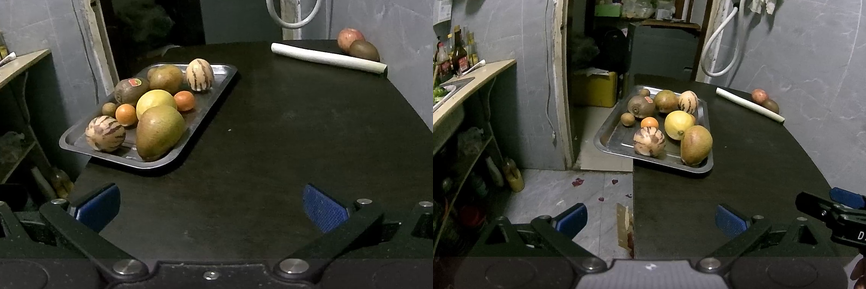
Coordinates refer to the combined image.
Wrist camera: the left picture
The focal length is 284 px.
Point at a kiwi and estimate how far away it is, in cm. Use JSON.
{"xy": [364, 50], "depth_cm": 48.8}
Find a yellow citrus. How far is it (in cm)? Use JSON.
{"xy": [156, 101], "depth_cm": 38.0}
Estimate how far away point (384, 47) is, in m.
0.464
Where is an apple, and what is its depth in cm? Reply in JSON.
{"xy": [350, 38], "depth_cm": 54.3}
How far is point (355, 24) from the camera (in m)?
0.611
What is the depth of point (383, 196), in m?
0.247
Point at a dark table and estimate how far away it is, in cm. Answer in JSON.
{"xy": [303, 139], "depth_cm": 34.6}
